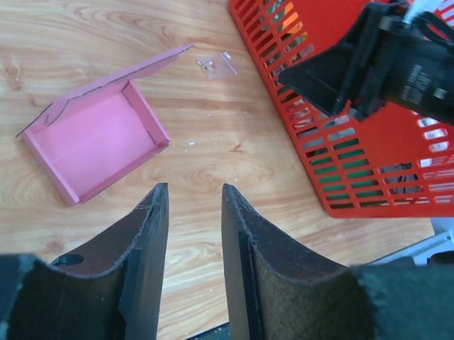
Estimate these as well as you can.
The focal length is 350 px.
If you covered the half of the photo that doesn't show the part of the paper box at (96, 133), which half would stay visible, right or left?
left
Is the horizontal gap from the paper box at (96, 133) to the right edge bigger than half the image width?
yes
